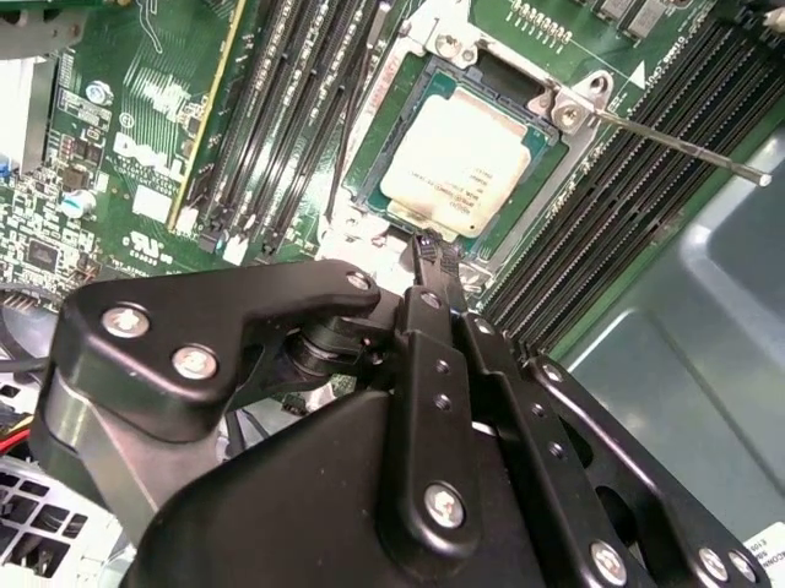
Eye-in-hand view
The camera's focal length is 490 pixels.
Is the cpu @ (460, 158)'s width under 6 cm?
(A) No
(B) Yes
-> B
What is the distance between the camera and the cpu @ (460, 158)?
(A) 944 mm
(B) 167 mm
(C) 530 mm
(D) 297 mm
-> B
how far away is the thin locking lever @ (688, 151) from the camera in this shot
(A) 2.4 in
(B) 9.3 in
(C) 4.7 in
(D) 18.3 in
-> C
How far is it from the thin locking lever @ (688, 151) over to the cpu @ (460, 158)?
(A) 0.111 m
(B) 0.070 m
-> B
